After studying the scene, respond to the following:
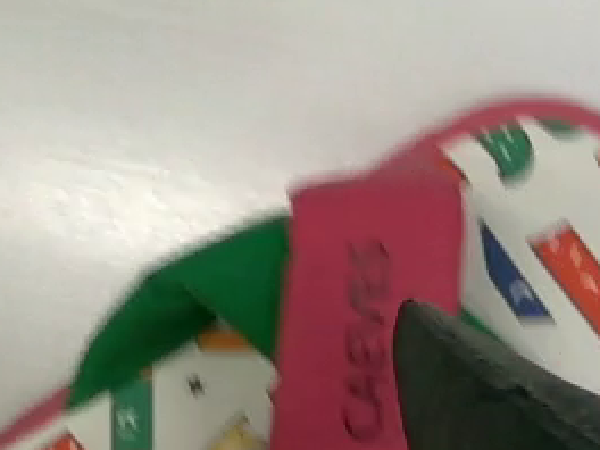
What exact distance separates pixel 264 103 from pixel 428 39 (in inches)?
2.32

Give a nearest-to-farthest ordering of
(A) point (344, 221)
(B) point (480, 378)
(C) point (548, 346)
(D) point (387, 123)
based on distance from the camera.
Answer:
(B) point (480, 378) < (A) point (344, 221) < (C) point (548, 346) < (D) point (387, 123)

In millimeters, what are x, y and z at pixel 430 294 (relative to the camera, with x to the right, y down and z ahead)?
(30, 16, 219)

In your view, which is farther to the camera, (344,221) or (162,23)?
(162,23)

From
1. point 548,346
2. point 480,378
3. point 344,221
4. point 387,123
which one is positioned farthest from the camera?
point 387,123

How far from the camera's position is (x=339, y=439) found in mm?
217

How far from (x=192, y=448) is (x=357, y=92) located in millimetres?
131

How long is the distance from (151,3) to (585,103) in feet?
0.505

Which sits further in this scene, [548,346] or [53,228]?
[53,228]

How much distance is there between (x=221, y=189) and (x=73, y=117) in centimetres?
6.5

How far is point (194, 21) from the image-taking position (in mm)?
326

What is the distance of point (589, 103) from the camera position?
11.80 inches

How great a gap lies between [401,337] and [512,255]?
12.3 cm

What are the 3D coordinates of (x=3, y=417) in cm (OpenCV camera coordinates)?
(-10.9, 7.1, 31.8)

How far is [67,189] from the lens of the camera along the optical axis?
1.069 feet

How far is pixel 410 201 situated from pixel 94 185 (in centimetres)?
14.3

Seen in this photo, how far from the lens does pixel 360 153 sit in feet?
1.016

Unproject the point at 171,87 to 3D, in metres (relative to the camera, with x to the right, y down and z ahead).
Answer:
(-0.047, -0.050, 0.324)

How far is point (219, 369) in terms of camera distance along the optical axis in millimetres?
273

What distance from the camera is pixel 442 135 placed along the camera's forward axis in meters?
0.278

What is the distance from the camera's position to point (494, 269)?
266mm

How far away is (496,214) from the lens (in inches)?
10.51

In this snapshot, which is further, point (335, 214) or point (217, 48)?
point (217, 48)
